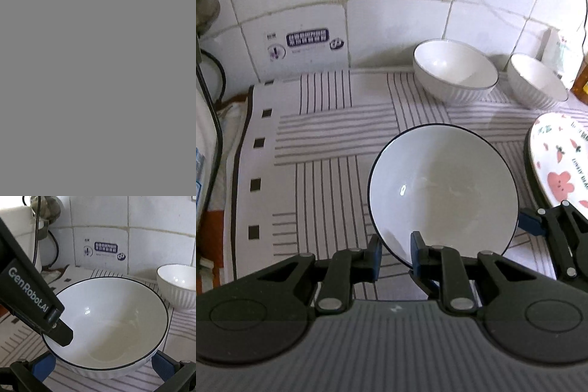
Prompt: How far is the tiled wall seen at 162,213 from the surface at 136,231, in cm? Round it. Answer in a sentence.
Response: Going straight from the tiled wall seen at 162,213 to the surface at 136,231 covers 7 centimeters.

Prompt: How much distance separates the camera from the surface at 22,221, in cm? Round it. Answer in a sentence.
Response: The surface at 22,221 appears at a camera distance of 31 centimeters.

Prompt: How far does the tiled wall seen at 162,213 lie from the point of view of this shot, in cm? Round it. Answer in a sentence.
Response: The tiled wall seen at 162,213 appears at a camera distance of 30 centimeters.

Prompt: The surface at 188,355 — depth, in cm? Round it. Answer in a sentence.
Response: The z-distance from the camera to the surface at 188,355 is 20 centimeters.

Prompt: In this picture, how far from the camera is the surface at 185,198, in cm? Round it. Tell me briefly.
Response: The surface at 185,198 is at a depth of 26 centimeters.

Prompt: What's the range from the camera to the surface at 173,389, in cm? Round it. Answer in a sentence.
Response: The camera sees the surface at 173,389 at a depth of 6 centimeters.

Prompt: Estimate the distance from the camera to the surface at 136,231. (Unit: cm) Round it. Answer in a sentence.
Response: From the look of it, the surface at 136,231 is 35 centimeters from the camera.

